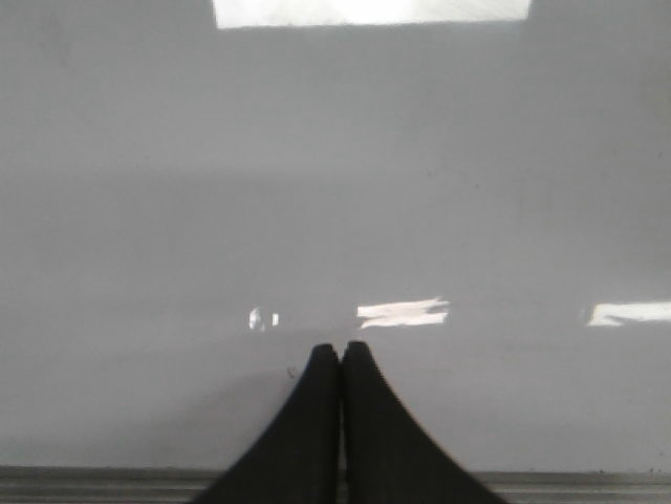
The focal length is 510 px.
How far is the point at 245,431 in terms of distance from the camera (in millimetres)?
146

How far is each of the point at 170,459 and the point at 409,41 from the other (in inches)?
5.38

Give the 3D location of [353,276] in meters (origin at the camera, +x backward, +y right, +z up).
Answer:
(-0.148, 0.004, -0.010)

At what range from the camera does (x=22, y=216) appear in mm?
146

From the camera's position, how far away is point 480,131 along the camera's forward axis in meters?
0.151

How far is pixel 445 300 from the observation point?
149mm

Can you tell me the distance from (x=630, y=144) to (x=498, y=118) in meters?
0.039

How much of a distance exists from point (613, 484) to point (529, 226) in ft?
0.247

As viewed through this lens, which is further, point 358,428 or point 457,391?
point 457,391

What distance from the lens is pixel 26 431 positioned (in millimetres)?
144

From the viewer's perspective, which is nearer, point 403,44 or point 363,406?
point 363,406

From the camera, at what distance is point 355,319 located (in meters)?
0.148

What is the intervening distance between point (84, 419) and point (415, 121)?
12.7cm

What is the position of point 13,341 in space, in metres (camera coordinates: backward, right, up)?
(-0.145, -0.091, -0.028)

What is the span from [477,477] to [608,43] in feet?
0.428

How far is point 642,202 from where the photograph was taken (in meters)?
0.151

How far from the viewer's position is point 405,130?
0.493 feet

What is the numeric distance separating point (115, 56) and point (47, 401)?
10.0 centimetres

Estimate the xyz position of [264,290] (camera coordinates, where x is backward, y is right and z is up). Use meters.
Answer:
(-0.148, -0.022, -0.014)

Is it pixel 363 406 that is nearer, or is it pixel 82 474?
pixel 363 406

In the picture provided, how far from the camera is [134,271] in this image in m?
0.147
